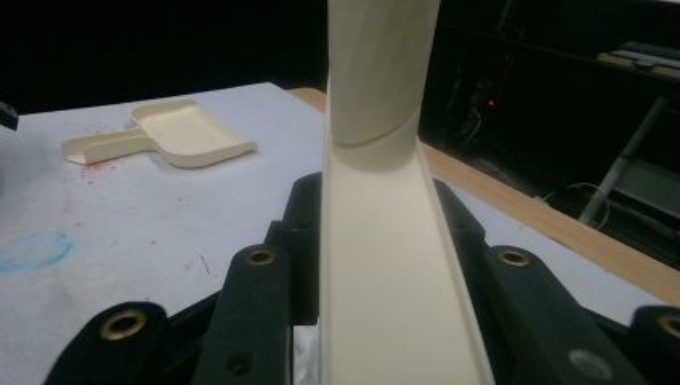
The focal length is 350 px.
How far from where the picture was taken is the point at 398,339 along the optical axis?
2.43 inches

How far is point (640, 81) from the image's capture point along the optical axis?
0.81 meters

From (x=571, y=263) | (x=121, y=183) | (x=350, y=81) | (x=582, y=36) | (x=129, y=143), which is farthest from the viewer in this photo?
(x=582, y=36)

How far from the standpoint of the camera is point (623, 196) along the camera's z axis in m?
1.37

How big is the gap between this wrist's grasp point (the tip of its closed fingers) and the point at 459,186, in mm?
361

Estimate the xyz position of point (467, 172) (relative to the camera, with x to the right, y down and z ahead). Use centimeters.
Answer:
(17.9, -2.8, 48.6)

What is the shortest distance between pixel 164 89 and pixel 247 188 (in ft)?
2.17

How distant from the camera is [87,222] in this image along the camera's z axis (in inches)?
11.98

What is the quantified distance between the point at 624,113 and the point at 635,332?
1.62 meters

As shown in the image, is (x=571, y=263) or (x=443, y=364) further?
(x=571, y=263)

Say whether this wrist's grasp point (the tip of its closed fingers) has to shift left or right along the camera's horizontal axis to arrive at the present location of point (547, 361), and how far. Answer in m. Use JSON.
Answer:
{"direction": "right", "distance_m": 0.020}

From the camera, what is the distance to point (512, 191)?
0.46 m

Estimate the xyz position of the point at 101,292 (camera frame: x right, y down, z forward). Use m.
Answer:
(-0.168, 0.071, 0.245)

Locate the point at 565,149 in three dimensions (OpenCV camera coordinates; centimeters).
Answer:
(99.0, -18.5, 151.7)

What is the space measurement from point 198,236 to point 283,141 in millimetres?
204

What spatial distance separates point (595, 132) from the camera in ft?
4.56

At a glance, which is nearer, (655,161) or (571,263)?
(571,263)

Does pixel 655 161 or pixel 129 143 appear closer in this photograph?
pixel 129 143

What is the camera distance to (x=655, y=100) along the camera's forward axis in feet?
3.96

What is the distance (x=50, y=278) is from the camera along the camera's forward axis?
251 mm

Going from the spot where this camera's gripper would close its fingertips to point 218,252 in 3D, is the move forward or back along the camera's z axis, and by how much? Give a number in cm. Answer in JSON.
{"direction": "forward", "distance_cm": 17.7}

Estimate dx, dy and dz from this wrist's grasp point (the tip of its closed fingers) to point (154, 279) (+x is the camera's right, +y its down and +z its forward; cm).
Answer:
(-14.7, 5.9, 14.7)

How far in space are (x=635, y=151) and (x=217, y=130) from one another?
59.33 inches

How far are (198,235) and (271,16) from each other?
0.97 meters

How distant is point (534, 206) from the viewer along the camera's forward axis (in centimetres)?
43.0

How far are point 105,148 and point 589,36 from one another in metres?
1.82

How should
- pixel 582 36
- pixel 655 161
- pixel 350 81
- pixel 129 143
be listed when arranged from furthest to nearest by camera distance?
pixel 582 36
pixel 655 161
pixel 129 143
pixel 350 81
